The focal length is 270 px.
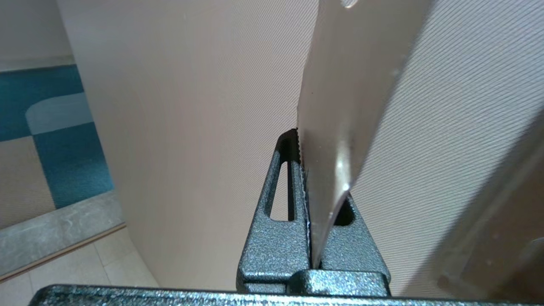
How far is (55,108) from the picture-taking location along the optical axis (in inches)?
69.85

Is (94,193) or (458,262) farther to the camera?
(94,193)

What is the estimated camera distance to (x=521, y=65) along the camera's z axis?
0.10m

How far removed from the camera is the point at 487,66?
0.337ft

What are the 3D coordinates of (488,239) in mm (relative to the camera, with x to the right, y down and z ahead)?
(96, 38, 121)

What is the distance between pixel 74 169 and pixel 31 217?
29.7 cm

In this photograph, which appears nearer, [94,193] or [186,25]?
[186,25]

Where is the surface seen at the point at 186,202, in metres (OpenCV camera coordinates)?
(-0.133, 0.072, 0.417)

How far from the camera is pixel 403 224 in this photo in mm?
153

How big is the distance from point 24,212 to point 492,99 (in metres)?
1.55

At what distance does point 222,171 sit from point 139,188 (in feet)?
1.39

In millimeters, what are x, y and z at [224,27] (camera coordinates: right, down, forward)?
(-38, -98, 210)

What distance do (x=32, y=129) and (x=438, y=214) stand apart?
209.1 cm

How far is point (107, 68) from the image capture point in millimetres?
486

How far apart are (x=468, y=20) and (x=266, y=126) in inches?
5.52

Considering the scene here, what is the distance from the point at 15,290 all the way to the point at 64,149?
79.3 centimetres

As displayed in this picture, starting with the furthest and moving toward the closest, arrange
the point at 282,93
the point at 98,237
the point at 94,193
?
the point at 94,193
the point at 98,237
the point at 282,93

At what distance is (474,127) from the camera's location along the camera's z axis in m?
0.11

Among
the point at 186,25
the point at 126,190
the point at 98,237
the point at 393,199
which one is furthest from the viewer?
the point at 98,237

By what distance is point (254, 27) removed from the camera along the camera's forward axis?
18.5 cm

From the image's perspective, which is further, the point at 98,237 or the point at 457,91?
the point at 98,237

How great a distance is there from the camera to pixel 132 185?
2.212ft

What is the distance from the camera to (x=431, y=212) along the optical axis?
0.456 feet
